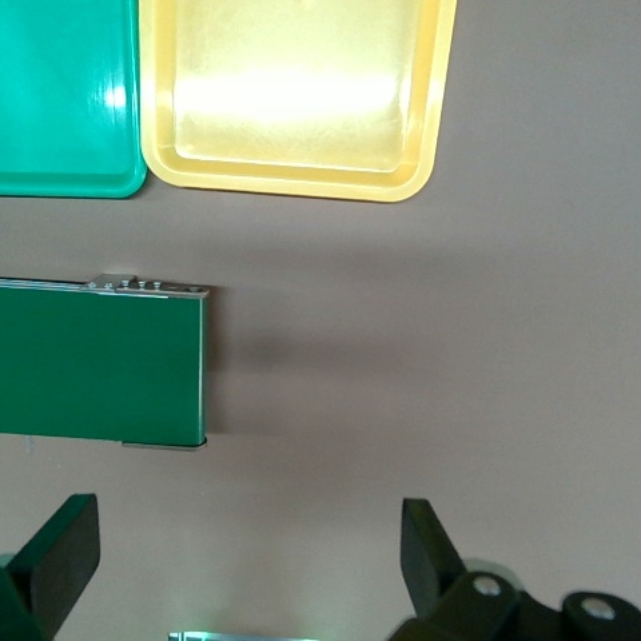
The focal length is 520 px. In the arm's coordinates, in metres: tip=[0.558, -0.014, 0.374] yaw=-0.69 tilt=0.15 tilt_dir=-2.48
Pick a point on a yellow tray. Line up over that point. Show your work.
Yellow tray: pixel (275, 96)
Spot straight below the gripper: (286, 284)
Gap right in the image ≈ -0.007 m
Gap up in the image ≈ 0.177 m
Image right, in the arm's axes = (cos(yaw), sin(yaw)) = (cos(-0.69), sin(-0.69)) = (0.771, -0.637)
Image up, in the arm's axes = (-sin(yaw), cos(yaw)) = (0.637, 0.771)
Move = gap right × image right + gap up × image up = -0.007 × (0.771, -0.637) + 0.177 × (0.637, 0.771) = (0.107, 0.141) m
New position = tip + move = (0.558, -0.014) + (0.107, 0.141) = (0.665, 0.127) m
Length of the move = √(0.107² + 0.141²) = 0.177 m
Lined up already (within 0.02 m)? 0.177 ≥ 0.02, so no
